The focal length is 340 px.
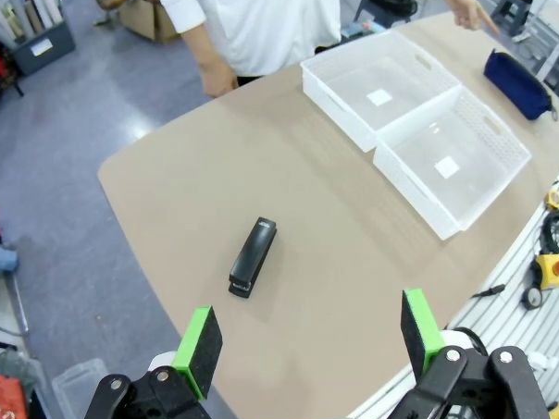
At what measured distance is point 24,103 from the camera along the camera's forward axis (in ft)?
6.278

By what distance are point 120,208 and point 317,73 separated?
1.527 ft

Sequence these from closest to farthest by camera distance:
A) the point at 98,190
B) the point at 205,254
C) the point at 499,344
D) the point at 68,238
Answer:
the point at 205,254, the point at 499,344, the point at 68,238, the point at 98,190

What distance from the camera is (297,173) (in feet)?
1.919

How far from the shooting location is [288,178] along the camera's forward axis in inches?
22.79

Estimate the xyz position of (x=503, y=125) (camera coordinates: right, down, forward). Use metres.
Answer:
(0.461, -0.175, 0.571)

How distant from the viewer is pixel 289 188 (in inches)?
22.46

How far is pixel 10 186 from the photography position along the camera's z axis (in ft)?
5.208

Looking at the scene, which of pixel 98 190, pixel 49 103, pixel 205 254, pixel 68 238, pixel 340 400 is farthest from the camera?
pixel 49 103

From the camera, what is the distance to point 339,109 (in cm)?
59.0

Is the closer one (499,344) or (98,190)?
(499,344)

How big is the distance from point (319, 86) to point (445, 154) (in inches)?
11.33

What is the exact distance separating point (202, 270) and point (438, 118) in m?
0.567

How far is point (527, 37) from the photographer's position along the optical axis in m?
2.495

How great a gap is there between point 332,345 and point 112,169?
0.492 m

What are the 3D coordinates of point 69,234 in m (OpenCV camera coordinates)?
(-1.062, 0.124, 1.472)

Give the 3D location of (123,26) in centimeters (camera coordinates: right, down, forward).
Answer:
(-129.4, -153.4, 230.1)

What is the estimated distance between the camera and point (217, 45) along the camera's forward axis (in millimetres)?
771

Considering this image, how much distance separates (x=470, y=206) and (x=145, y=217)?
58.9 cm

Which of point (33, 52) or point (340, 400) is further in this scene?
point (33, 52)

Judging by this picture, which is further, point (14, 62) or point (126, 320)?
point (14, 62)

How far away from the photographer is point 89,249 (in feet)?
4.729

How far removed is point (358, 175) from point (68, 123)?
1.982m
